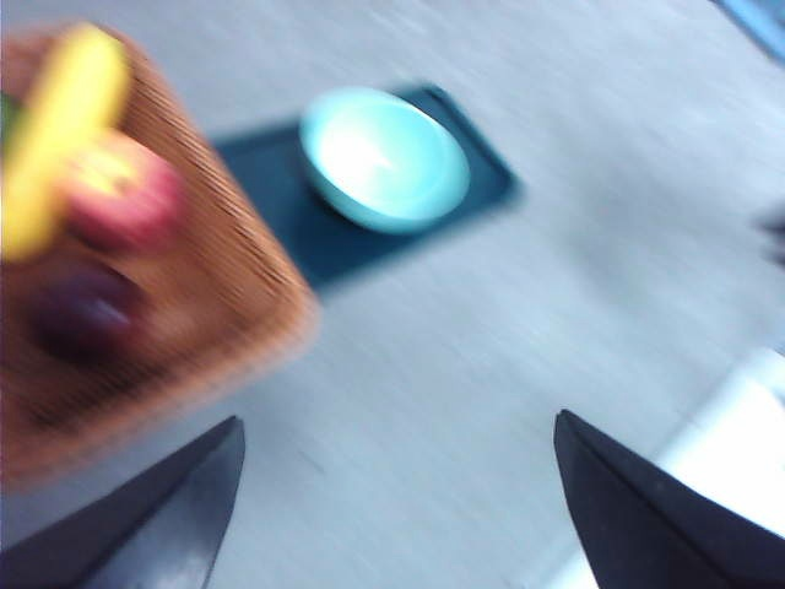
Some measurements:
Q: The red apple located at x=120, y=189: how wide in centimeters?
A: 7.3cm.
Q: What's the length of the vector from the pale green bowl located at x=385, y=165 to the red apple located at x=120, y=189 in centimeters?
A: 22.2cm.
